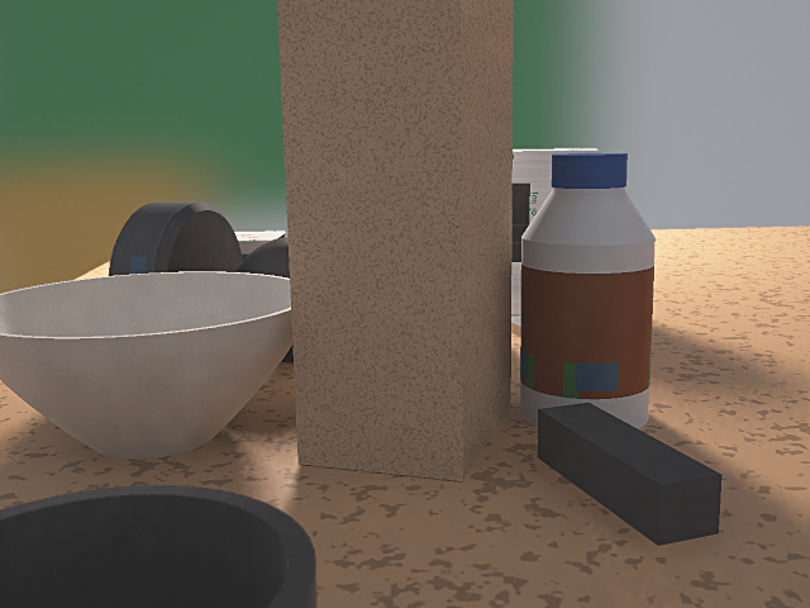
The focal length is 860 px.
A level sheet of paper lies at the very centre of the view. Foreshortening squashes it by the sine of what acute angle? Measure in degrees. 11
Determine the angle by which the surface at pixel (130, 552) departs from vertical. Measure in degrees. 2
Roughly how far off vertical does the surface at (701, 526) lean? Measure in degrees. 0
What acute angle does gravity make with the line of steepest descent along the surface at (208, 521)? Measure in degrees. 1
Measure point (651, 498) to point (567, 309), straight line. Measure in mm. 100
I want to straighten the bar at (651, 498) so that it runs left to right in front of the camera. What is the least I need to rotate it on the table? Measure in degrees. 71
